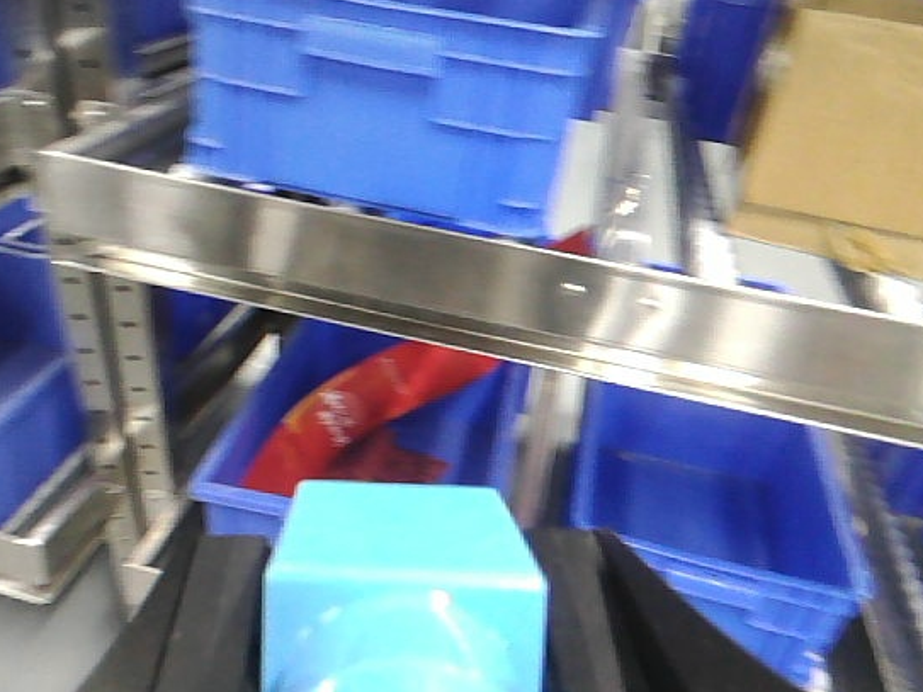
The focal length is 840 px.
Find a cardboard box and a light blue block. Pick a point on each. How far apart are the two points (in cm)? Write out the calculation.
Cardboard box: pixel (843, 123), depth ≈ 67.8 cm
Light blue block: pixel (402, 665), depth ≈ 8.5 cm
Difference across the image ≈ 42.6 cm
Depth difference = 67.8 − 8.5 = 59.3 cm
Straight-line distance = √(difference across the image² + depth difference²) = √(42.6² + 59.3²) = 73.0 cm
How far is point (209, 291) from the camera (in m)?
0.784
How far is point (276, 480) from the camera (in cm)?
122.2
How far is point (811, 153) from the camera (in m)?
0.694
